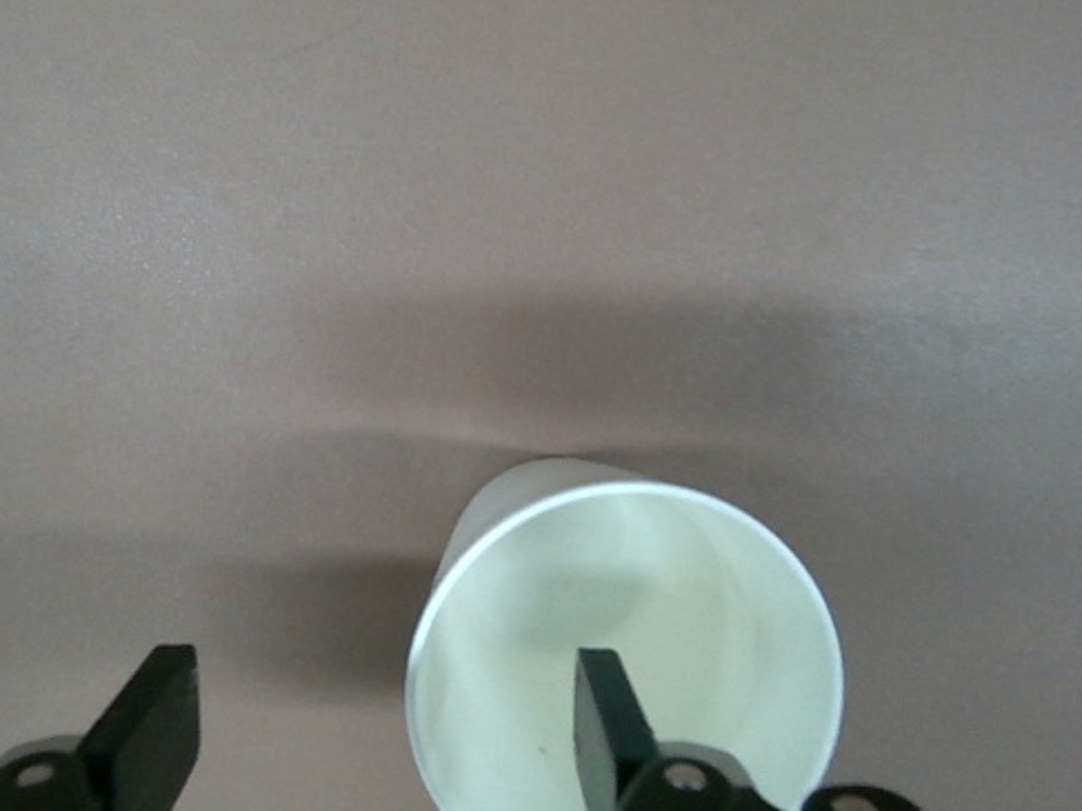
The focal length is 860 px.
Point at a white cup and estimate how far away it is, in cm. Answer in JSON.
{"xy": [576, 554], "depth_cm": 21.8}
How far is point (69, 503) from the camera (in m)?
0.230
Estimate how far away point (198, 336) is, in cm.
22.7
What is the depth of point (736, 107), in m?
0.223
